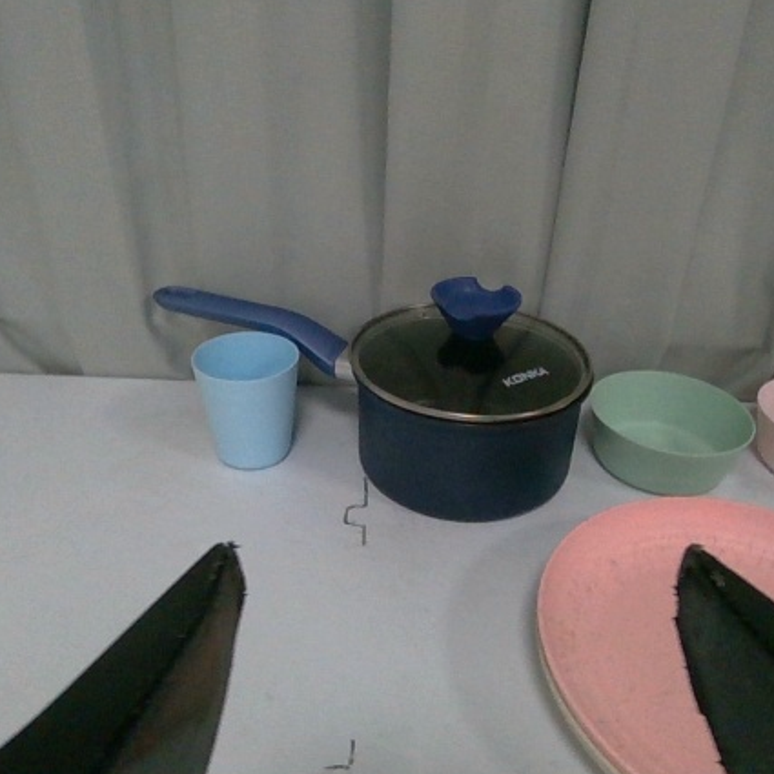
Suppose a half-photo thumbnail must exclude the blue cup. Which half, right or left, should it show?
right

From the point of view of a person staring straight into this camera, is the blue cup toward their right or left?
right

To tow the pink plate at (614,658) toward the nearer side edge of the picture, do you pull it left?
no

